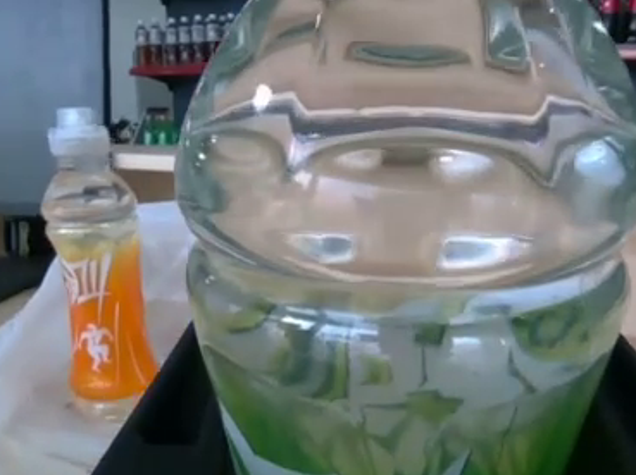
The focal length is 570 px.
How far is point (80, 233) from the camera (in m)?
0.402
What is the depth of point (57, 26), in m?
0.684
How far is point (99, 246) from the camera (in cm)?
40.8
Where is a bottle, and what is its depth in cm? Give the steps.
Location: (90, 217)
Edge pixels: (76, 109), (117, 421)
Size in the image = sqrt((117 - 76)^2 + (421 - 109)^2) = 315 px
Actual size: about 23.5 cm
Depth = focal length * actual size / size in the image = 570 * 23.5 / 315 = 42.5 cm
